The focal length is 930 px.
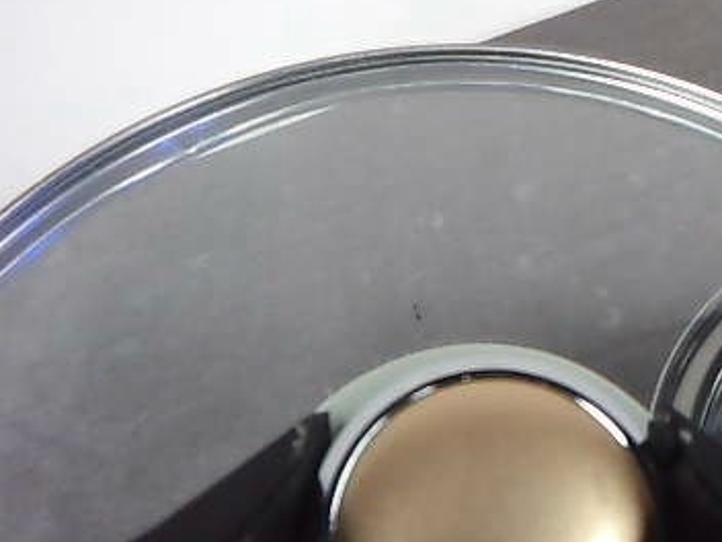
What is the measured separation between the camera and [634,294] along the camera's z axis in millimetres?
539

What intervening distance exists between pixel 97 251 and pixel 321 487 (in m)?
0.722

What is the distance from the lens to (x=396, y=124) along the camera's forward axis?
738 millimetres

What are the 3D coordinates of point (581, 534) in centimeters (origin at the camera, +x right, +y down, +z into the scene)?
(2.4, 2.9, 10.1)

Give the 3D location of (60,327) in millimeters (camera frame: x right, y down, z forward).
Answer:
(-226, 43, 754)

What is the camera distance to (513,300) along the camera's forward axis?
58.0cm

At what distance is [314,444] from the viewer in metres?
0.121

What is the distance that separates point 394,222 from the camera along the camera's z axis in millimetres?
672

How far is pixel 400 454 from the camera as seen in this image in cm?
11.0

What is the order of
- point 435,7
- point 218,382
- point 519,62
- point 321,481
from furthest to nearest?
point 435,7, point 218,382, point 519,62, point 321,481

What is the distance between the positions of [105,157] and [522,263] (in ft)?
1.437

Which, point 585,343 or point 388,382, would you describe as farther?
point 585,343

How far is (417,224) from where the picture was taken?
0.660m

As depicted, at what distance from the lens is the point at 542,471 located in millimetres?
105

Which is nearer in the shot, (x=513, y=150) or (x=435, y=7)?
(x=513, y=150)

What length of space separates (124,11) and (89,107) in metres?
0.093

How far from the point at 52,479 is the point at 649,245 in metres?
0.411
